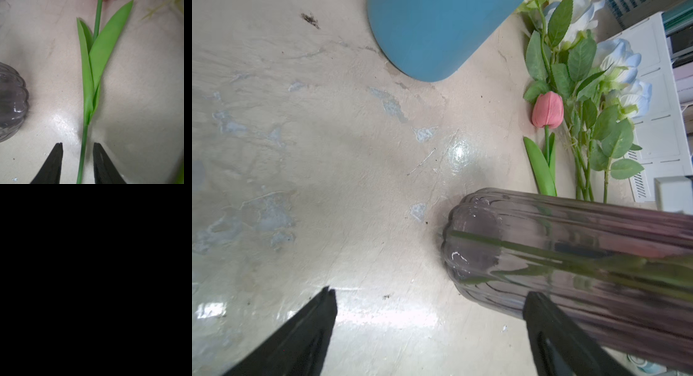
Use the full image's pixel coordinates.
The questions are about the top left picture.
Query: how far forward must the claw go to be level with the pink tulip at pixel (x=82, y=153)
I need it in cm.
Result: 1.1
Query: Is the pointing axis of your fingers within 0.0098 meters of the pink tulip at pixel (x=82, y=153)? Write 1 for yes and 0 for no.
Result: 0
